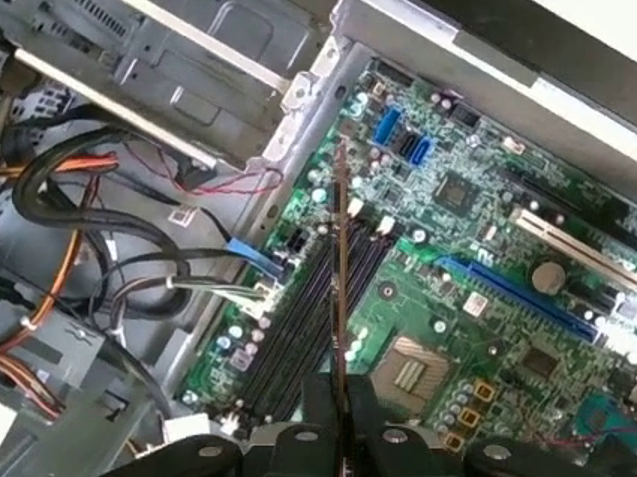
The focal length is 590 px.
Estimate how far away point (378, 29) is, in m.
0.316
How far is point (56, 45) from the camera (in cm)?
27.6
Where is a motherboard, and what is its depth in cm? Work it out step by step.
Pixel: (511, 287)
Edges: (276, 223), (621, 421)
Size in pixels = √((621 - 276)² + (421 - 223)²) = 398 px
Actual size ≈ 23.8 cm
Distance from the camera = focal length · actual size / size in pixels = 590 · 23.8 / 398 = 35.3 cm
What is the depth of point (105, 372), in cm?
35.7
